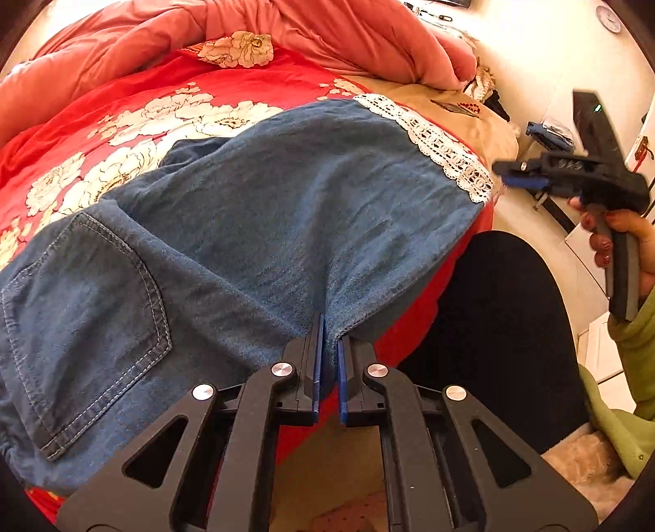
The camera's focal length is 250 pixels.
From where the camera stands, is point [119, 193] or point [450, 129] closer?
Answer: point [119, 193]
Is point [501, 316] nearer to the camera than point [299, 231], or the other way round?
Answer: point [299, 231]
How much distance separates the camera from point [244, 452]?
Answer: ~1.8 inches
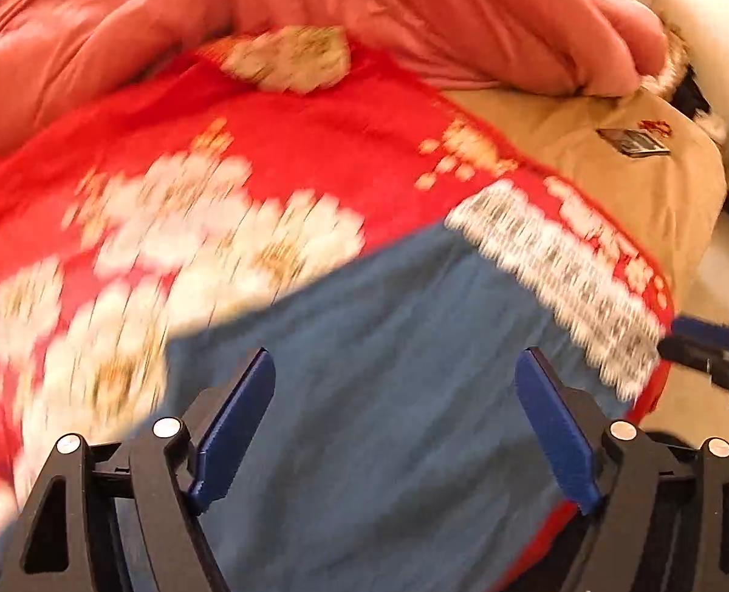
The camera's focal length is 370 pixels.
From where the camera stands, is point [261, 501] or point [81, 305] closer?
Answer: point [261, 501]
Is point [358, 297] nearer to the camera than point [115, 80], or the other way round?
Answer: point [358, 297]
How much distance separates the camera from point [316, 498]?
Answer: ~6.7 inches
